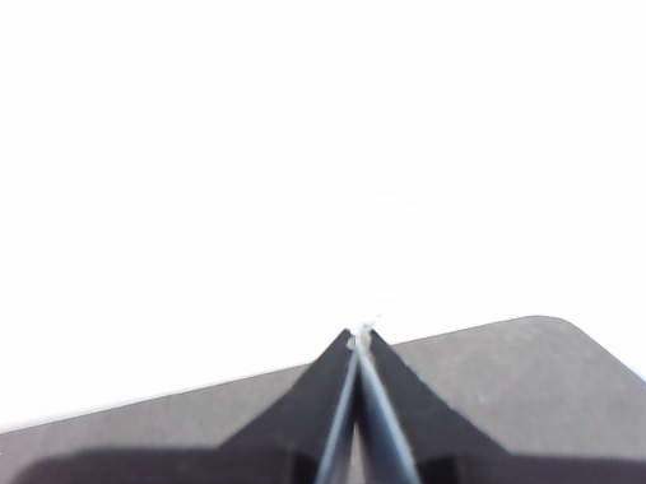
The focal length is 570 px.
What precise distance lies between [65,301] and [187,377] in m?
0.18

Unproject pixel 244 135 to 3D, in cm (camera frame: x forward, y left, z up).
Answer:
(69.6, 9.4, 12.8)

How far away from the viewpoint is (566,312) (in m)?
0.84

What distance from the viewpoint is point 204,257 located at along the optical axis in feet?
2.40

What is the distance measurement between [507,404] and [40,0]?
66.4 cm

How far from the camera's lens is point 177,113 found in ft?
2.22

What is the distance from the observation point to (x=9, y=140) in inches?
26.07

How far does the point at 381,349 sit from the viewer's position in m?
0.11

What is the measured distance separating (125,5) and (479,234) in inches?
20.23

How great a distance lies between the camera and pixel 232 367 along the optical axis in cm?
78.1

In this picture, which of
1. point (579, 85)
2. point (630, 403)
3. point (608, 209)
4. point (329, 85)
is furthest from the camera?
point (608, 209)

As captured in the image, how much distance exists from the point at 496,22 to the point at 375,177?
9.58 inches

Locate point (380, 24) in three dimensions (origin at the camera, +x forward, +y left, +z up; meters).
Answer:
(0.677, -0.068, 0.259)

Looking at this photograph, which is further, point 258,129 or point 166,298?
point 166,298

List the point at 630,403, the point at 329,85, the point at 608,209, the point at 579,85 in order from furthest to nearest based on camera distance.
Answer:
1. the point at 608,209
2. the point at 579,85
3. the point at 329,85
4. the point at 630,403

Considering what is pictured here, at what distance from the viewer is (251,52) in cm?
66.7

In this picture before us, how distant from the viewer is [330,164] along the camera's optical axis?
2.370ft

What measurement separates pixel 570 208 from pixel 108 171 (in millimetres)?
603

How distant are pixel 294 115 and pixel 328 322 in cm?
28.1

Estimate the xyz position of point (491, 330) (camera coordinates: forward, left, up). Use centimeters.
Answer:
(80.5, -23.9, -12.6)

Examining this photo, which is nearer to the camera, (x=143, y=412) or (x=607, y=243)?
(x=143, y=412)

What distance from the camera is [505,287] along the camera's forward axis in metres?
0.81

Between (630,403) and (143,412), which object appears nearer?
(630,403)
